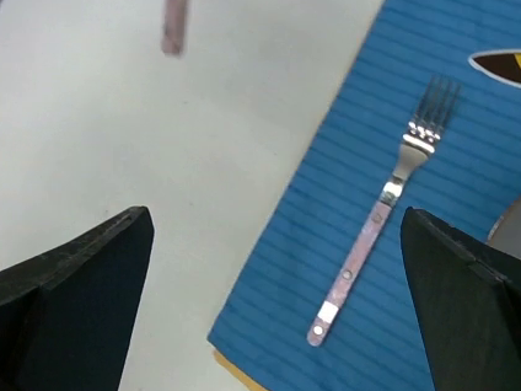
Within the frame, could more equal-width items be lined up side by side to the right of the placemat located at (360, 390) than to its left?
no
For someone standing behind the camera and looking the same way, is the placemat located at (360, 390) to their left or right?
right
